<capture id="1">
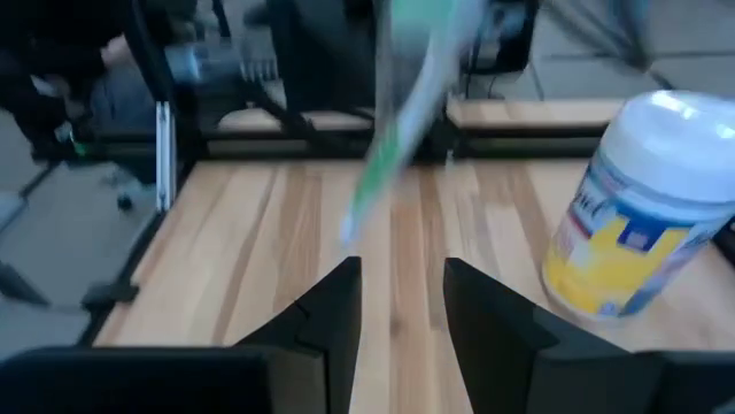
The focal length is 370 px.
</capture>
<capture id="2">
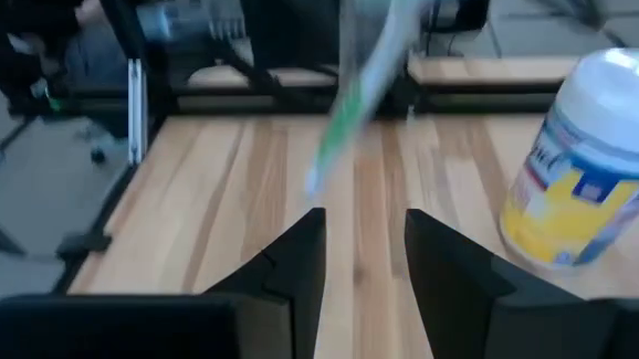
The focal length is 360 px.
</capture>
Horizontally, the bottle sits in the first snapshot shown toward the right.
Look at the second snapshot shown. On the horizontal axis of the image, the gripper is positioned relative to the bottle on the left.
